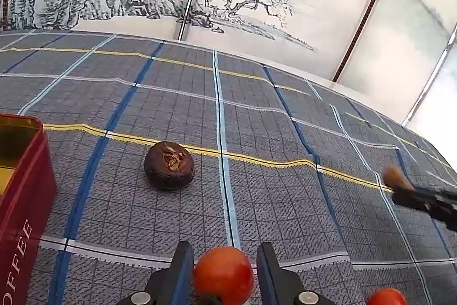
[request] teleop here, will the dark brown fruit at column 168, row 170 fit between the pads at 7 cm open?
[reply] Yes
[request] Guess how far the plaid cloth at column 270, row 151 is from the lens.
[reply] 10.1 in
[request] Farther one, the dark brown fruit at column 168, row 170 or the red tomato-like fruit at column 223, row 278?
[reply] The dark brown fruit
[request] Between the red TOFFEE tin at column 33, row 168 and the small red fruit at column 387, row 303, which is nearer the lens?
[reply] The red TOFFEE tin
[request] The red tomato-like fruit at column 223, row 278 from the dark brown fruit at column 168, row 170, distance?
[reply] 3.3 in
